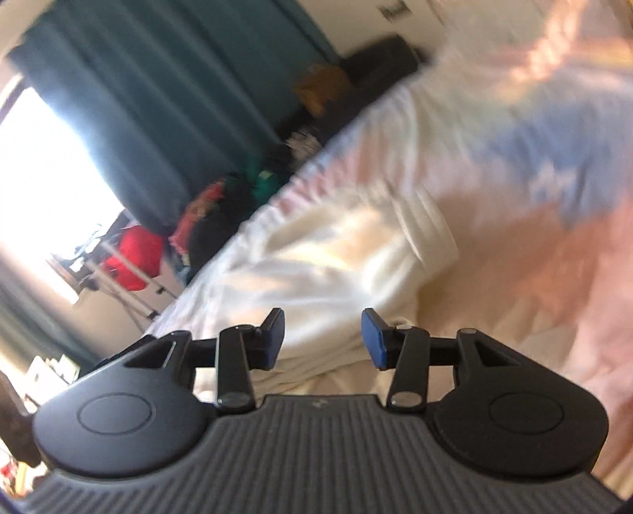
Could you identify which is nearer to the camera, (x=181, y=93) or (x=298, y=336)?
(x=298, y=336)

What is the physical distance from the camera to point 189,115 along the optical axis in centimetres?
142.5

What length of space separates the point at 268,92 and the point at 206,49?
0.484 metres

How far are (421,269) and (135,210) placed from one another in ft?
5.397

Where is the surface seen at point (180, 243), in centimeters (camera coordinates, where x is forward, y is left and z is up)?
(137.8, 71.7, 2.3)

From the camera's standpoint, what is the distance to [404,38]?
3.795 feet

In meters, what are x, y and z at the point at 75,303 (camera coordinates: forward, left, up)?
(1.435, 1.658, -0.376)

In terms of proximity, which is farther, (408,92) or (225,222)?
(225,222)

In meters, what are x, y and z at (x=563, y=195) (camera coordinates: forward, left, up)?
(0.247, -0.276, 0.060)

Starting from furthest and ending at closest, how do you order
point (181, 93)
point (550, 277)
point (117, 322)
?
point (117, 322)
point (181, 93)
point (550, 277)

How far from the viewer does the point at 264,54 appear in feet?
4.917

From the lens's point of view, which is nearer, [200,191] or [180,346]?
[180,346]

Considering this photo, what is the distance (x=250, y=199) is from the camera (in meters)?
1.219

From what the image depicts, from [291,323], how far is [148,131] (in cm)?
158.2

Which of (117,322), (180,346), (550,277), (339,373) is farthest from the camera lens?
(117,322)

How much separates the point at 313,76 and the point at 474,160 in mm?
1372

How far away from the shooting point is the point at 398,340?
0.318 ft

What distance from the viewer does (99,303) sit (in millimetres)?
1509

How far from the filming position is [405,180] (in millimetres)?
467

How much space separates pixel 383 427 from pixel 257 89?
1.836 meters

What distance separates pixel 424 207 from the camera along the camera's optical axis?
0.261 metres

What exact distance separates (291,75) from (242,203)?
0.992 m

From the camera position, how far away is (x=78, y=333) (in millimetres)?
1471
